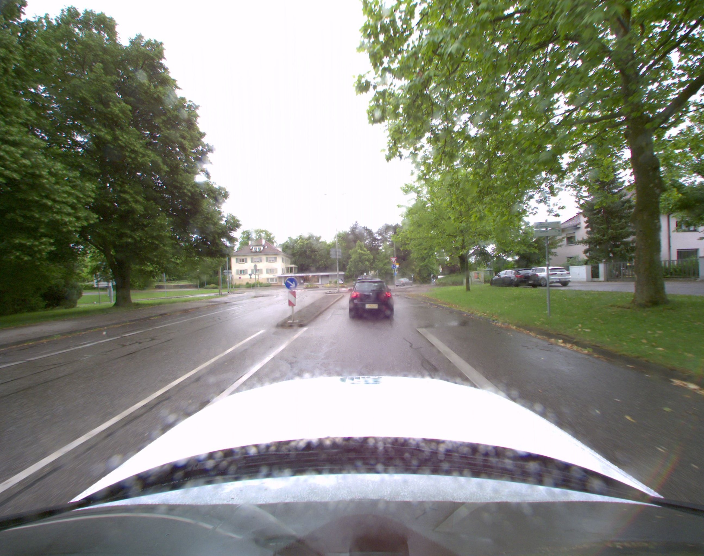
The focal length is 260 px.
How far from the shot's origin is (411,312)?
11.7 metres

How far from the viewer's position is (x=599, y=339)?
5528 millimetres

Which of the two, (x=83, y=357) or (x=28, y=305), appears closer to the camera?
(x=83, y=357)

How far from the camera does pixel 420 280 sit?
7404 centimetres

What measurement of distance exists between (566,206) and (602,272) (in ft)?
44.2

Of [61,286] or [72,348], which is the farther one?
[61,286]

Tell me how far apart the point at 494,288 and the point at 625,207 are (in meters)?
16.1

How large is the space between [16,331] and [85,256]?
1303cm

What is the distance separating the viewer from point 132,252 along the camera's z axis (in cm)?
1450

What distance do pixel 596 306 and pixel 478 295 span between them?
685cm

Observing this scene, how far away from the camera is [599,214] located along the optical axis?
983 inches

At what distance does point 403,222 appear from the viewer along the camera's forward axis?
20.0 metres

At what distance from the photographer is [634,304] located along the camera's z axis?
7.63 meters

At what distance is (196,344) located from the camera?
6.40m

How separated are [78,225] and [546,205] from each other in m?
20.7

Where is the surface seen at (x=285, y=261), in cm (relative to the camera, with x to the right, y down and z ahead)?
(-2142, -437, 7850)

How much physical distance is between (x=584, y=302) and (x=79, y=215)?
64.7ft

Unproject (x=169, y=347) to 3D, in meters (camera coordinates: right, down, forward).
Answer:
(-4.52, 1.69, 6.35)

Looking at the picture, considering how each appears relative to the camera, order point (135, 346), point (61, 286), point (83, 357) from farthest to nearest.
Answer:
point (61, 286) → point (135, 346) → point (83, 357)

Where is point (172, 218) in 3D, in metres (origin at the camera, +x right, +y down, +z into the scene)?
(-11.78, -3.63, 16.79)

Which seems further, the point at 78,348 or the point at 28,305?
the point at 28,305

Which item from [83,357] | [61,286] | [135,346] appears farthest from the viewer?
[61,286]

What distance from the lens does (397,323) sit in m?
8.74
